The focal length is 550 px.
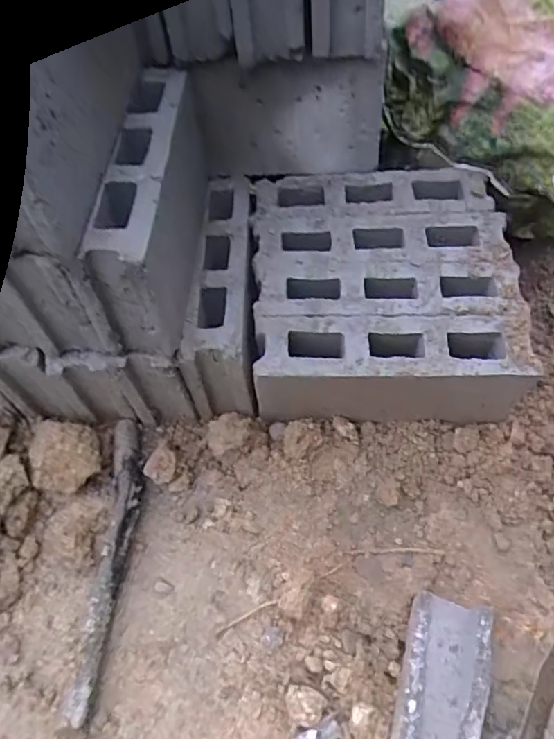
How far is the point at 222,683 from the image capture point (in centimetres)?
74.9

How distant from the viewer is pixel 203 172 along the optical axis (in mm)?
939

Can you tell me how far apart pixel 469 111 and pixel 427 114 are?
0.272ft

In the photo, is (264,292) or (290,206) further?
(290,206)

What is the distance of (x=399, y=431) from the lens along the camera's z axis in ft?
3.048

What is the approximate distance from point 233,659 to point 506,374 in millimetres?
548

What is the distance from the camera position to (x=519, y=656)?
771 millimetres

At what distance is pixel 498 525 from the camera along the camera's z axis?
0.870 meters

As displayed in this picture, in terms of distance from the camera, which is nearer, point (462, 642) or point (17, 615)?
point (462, 642)

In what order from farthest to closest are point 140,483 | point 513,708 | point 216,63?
point 140,483 > point 216,63 > point 513,708

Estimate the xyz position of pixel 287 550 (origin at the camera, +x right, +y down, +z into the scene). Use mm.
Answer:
(16, 276, 846)

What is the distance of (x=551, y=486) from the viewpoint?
0.904m

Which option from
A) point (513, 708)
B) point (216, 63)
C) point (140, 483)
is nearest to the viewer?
point (513, 708)

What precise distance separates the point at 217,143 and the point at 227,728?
870mm

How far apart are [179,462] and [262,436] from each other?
0.485 feet

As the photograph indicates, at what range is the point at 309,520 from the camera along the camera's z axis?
2.863ft

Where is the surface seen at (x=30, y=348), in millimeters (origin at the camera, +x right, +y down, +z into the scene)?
(-362, -31, 813)

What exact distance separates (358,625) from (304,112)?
780 mm

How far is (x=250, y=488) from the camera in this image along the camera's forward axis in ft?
2.923

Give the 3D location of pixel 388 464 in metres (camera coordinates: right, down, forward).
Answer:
(0.186, 0.158, 0.922)

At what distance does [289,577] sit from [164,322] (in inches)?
15.82

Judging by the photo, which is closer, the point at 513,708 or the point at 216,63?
the point at 513,708

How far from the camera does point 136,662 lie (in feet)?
2.529
